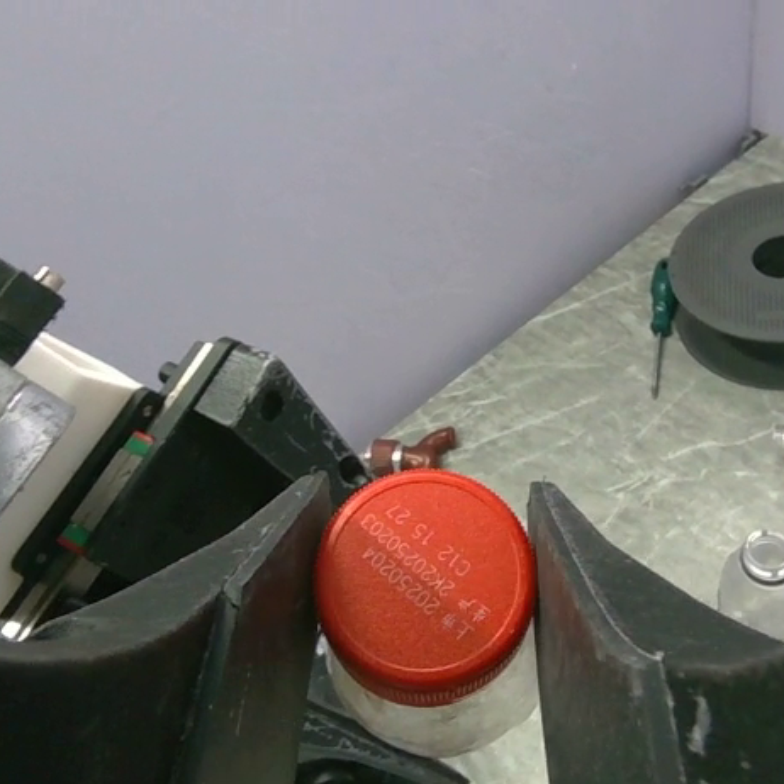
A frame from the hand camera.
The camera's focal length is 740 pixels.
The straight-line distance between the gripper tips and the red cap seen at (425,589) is 3.0 centimeters.
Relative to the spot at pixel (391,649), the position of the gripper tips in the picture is higher.
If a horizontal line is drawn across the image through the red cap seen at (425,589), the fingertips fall above it.
